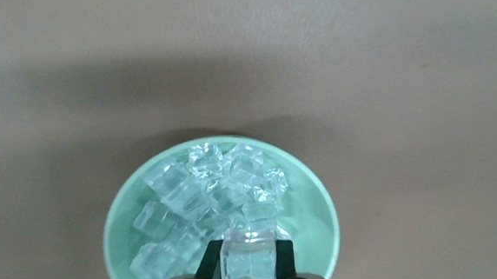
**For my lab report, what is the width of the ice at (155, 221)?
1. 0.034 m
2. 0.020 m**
2.

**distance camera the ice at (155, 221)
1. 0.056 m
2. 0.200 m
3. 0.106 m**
2.

